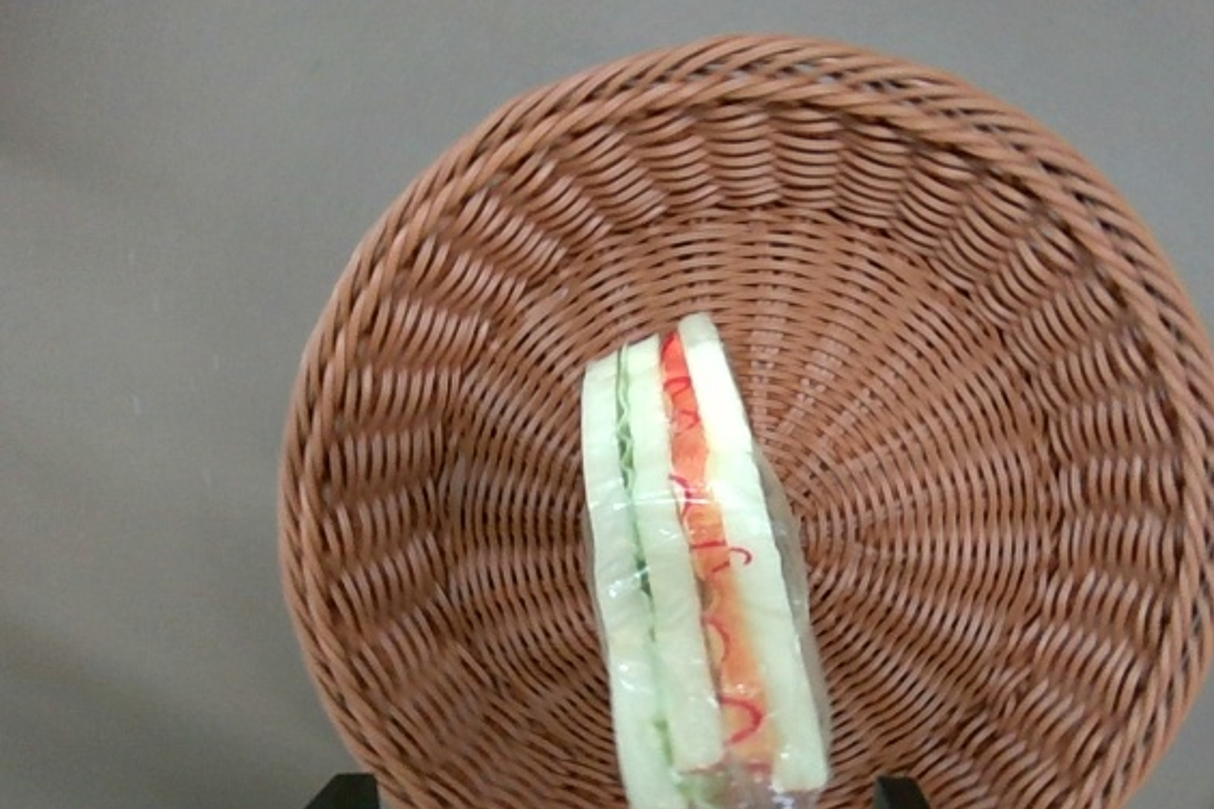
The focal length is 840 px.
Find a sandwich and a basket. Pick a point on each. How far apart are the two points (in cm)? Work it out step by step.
Sandwich: at (702, 590), depth ≈ 21.5 cm
Basket: at (1014, 295), depth ≈ 26.3 cm
Difference in the image plane ≈ 13.3 cm
Depth difference = 26.3 - 21.5 = 4.8 cm
Total distance = √(difference in the image plane² + depth difference²) = √(13.3² + 4.8²) = 14.1 cm
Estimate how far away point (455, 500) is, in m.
0.302
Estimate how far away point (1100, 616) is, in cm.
27.5
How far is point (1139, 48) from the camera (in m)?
0.271
